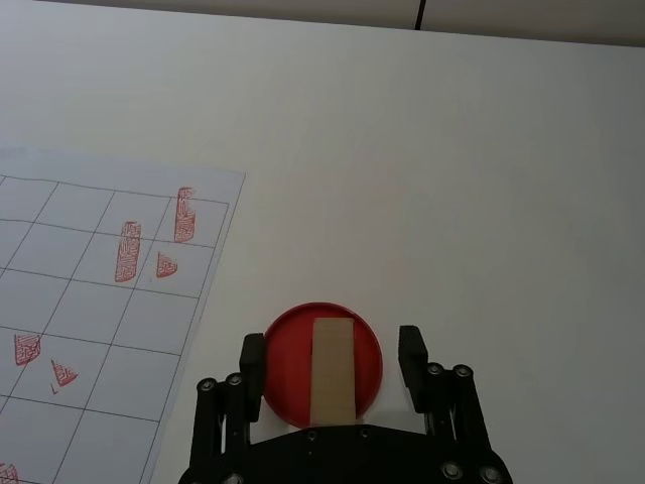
**distance camera pixel (542,434)
Tell me briefly.**
The camera sees pixel (542,434) at a depth of 20.1 cm.

**How far away does pixel (115,298) sit from the point where this was shot? Tell me briefly.**
The camera sees pixel (115,298) at a depth of 22.9 cm.

**Give me the range from the camera to pixel (223,68). Tell me briefly.**
In camera coordinates, pixel (223,68) has a depth of 32.0 cm.

**I need to know: is pixel (598,245) over 18 cm from the camera? Reply YES or NO.**
YES

**10 cm: is pixel (453,251) farther than that from the camera? Reply YES or NO.**
YES

**Depth reading at pixel (259,305)? Tell me briefly.**
Measured from the camera, pixel (259,305) is 23.1 cm away.

